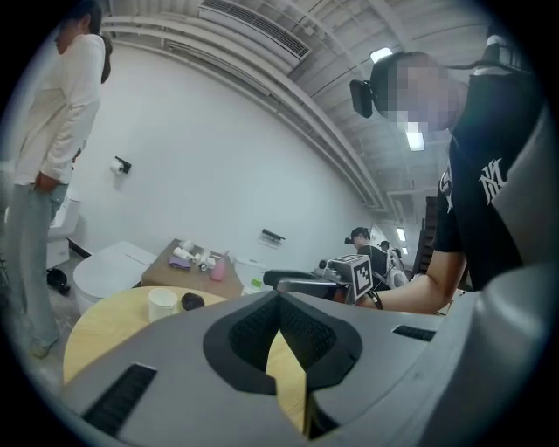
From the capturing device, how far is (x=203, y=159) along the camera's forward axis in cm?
107.6

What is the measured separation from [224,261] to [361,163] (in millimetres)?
2048

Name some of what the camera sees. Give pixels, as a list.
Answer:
- cup (162, 304)

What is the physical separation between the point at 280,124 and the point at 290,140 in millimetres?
236

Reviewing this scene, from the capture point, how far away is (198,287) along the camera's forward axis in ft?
1.879

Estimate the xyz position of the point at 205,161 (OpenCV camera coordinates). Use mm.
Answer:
(-684, -592, 1089)

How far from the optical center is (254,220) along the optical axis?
4.633ft

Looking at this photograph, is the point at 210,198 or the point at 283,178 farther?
the point at 283,178

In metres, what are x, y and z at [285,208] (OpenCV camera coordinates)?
(0.088, -0.195, 1.590)

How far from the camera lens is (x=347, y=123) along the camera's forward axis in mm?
1391

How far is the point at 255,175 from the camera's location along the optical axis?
4.448 feet

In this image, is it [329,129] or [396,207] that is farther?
[396,207]

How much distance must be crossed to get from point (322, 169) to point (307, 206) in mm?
652

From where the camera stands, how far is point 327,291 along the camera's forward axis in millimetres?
191

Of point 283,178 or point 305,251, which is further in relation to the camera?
point 305,251

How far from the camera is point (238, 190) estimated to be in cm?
128.4

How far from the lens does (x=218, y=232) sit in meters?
1.238

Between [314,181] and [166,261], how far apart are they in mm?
1858
